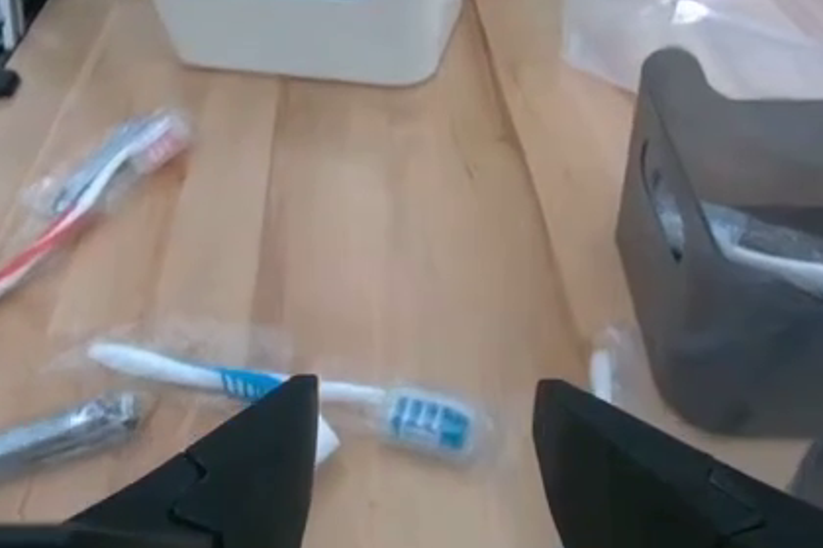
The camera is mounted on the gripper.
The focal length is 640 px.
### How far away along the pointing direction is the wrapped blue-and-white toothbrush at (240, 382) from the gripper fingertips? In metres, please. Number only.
0.123

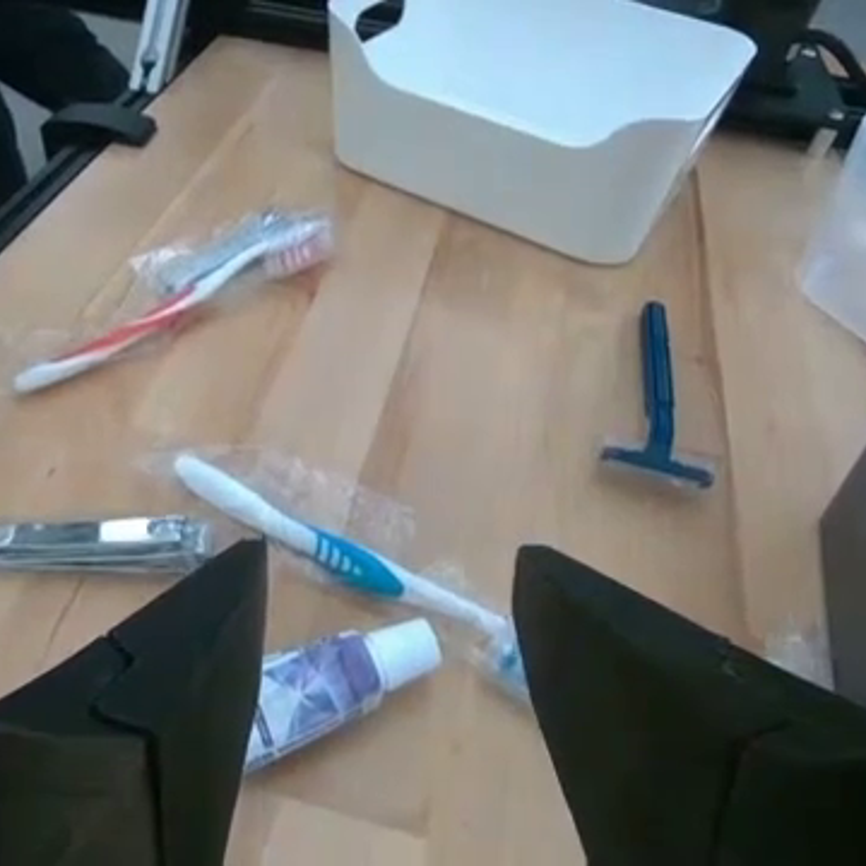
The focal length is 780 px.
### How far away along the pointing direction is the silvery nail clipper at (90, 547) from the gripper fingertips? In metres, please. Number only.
0.126

